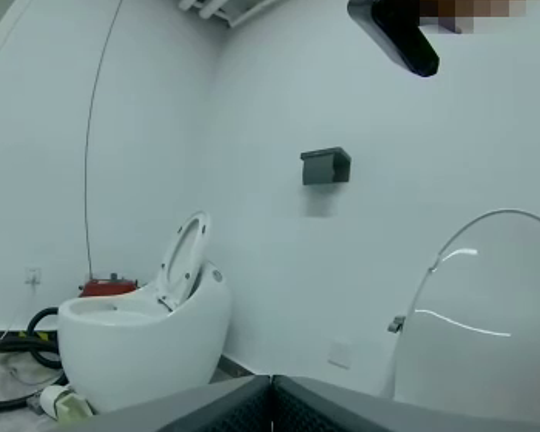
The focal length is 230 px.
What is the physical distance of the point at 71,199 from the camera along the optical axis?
1.20 meters

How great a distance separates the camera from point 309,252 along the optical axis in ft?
3.28

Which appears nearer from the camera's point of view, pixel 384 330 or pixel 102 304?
pixel 384 330

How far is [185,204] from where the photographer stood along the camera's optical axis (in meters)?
1.75

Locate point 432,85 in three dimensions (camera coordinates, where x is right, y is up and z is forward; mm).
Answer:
(648, 556, 807)

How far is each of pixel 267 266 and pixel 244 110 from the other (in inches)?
42.06

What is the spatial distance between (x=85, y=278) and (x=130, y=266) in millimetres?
302

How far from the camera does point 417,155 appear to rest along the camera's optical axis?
0.80 metres

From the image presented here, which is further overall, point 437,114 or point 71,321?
point 437,114

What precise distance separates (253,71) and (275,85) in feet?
1.11

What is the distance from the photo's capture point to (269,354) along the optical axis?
3.280 feet

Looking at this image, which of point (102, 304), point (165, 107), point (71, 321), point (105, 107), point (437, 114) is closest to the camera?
point (71, 321)

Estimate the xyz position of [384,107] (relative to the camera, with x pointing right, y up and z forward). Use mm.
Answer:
(481, 477, 925)

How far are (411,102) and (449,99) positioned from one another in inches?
6.03

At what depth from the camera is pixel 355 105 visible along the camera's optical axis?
101.8 cm

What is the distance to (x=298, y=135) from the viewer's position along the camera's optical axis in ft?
3.93

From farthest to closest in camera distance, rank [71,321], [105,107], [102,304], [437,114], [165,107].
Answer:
[165,107] → [105,107] → [102,304] → [437,114] → [71,321]

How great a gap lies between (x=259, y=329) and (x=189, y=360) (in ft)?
1.38

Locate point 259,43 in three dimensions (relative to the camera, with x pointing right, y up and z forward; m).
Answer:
(-0.077, 1.345, 1.673)

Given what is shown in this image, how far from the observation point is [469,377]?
0.28 meters

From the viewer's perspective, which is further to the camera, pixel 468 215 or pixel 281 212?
pixel 281 212

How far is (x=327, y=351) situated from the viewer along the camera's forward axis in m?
0.83

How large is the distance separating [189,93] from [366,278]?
6.255 ft
